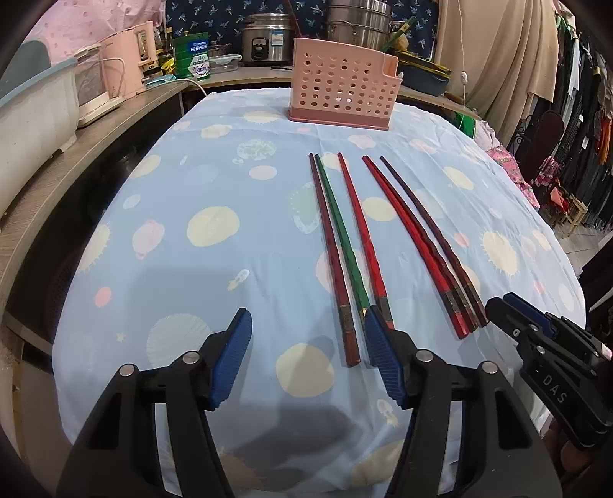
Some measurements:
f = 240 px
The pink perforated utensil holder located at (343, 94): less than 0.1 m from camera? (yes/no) no
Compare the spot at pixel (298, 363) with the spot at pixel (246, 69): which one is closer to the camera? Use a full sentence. Measured from the camera, the closer of the spot at pixel (298, 363) and the spot at pixel (246, 69) is the spot at pixel (298, 363).
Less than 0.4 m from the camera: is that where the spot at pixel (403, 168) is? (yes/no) yes
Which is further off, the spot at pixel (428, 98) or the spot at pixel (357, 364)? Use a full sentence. When the spot at pixel (428, 98) and the spot at pixel (357, 364) are compared by camera distance, the farther is the spot at pixel (428, 98).
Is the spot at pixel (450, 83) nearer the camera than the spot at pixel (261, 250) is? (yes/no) no
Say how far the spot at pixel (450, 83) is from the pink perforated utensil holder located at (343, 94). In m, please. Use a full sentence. As the crow flies, the spot at pixel (450, 83) to the pink perforated utensil holder located at (343, 94) is 1.120 m.
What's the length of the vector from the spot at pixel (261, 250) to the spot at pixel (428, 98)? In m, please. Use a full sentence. The spot at pixel (261, 250) and the spot at pixel (428, 98) sit about 0.822 m from each other.
